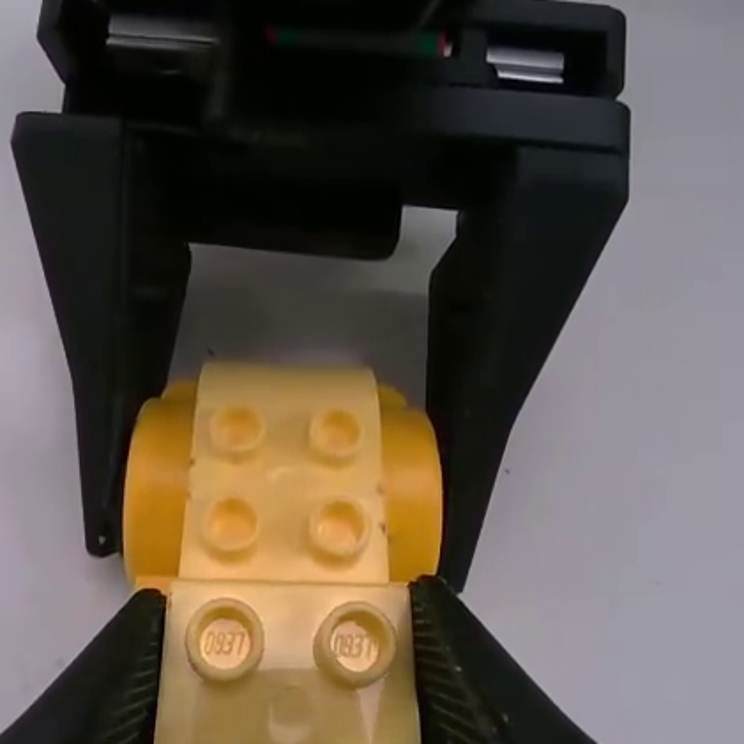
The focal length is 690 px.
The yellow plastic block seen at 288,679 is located 0.4 in from the end effector's fingertips.
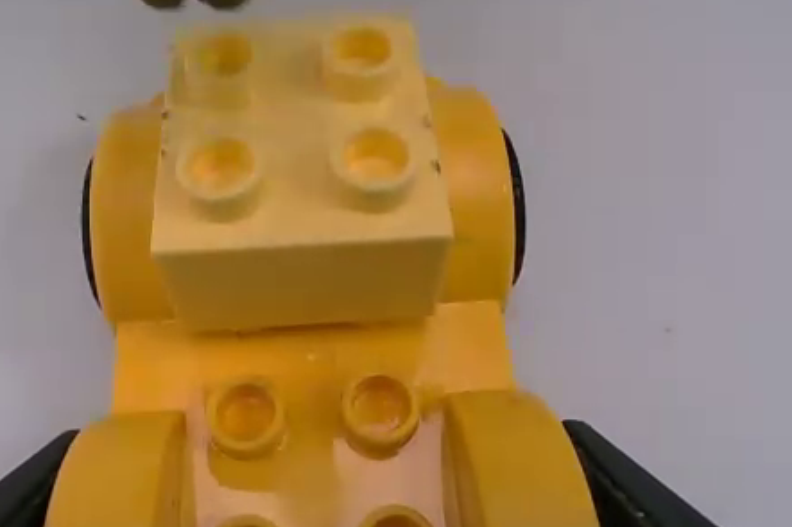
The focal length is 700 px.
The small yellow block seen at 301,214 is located 1.6 in from the end effector's fingertips.
